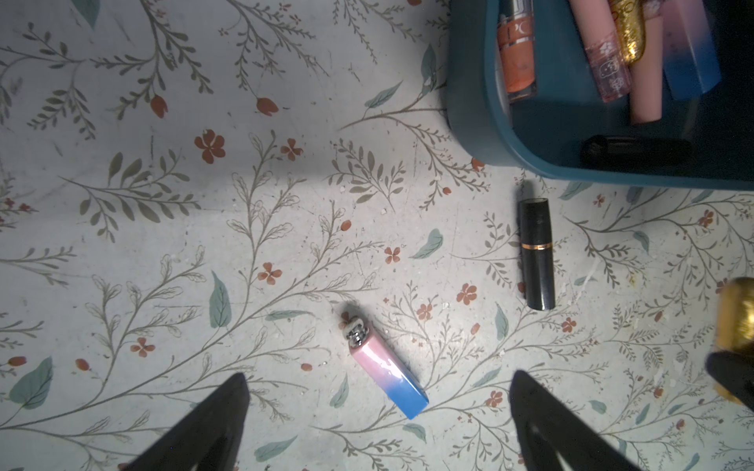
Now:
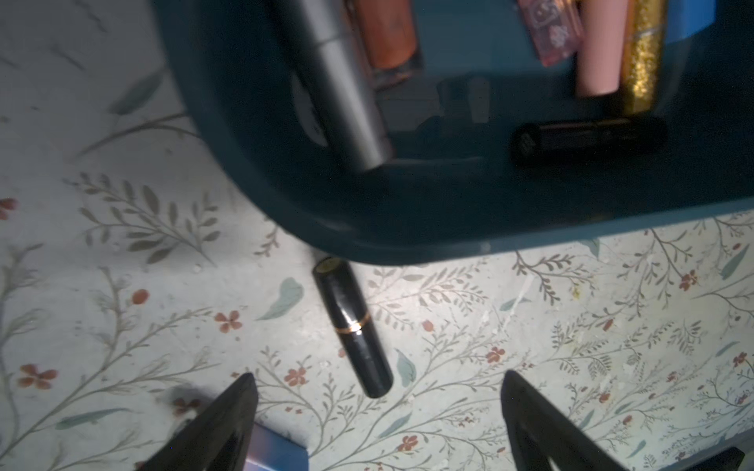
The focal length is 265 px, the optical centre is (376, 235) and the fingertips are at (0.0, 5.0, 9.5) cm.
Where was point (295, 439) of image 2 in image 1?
[413, 370]
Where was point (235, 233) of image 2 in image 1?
[411, 190]
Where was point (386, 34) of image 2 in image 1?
[517, 72]
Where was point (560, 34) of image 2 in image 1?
[619, 82]
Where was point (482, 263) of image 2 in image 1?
[563, 241]
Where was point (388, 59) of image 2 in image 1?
[516, 85]
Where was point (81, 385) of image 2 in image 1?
[291, 286]
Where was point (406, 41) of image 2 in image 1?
[528, 77]
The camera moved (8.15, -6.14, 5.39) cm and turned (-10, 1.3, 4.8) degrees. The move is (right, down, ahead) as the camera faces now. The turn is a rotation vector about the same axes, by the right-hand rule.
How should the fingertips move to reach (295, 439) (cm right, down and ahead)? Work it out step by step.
Match in image 1: (413, 370)
Lens distortion: small
With the camera's turn undone = (413, 370) rotated by (10, -1.3, -4.8) degrees = (413, 313)
Disparity in y = 313 − 439 = -126 px
Pixels from centre = 313 − 235 = 78 px
Depth = (focal length × move down − pixels from centre × move ahead) ÷ disparity = (265 × (-6.14) − 78 × 5.39) ÷ (-126) = (-1627.1 − 420.42) ÷ (-126) = -2047.52 ÷ (-126) = 16.3 cm
Right of the camera ≈ -5.0 cm
Down from the camera ≈ 11.8 cm
From the fingertips = (right, down, depth) − fingertips = (-5.0, 11.8, 16.3) − (0.0, 5.0, 9.5) = (-5.0, 6.8, 6.8) cm
Is that point where the fingertips would close? no
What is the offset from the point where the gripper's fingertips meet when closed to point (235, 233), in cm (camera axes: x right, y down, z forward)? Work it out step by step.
Match in image 1: (411, 190)
Lens distortion: small
With the camera's turn undone = (411, 190) rotated by (10, -1.3, -4.8) degrees = (400, 138)
Disparity in x = 400 − 235 = 165 px
Pixels from centre = 400 − 376 = 24 px
Depth = (focal length × move right − pixels from centre × move ahead) ÷ disparity = (265 × 8.15 − 24 × 5.39) ÷ 165 = (2159.75 − 129.36) ÷ 165 = 2030.39 ÷ 165 = 12.3 cm
Right of the camera = (x − centre x) × depth ÷ focal length = (235 − 376) × 12.3 ÷ 265 = -6.5 cm
Down from the camera = (y − centre y) × depth ÷ focal length = (233 − 235) × 12.3 ÷ 265 = -0.1 cm
From the fingertips = (right, down, depth) − fingertips = (-6.5, -0.1, 12.3) − (0.0, 5.0, 9.5) = (-6.5, -5.1, 2.8) cm
Is that point where the fingertips would close? no
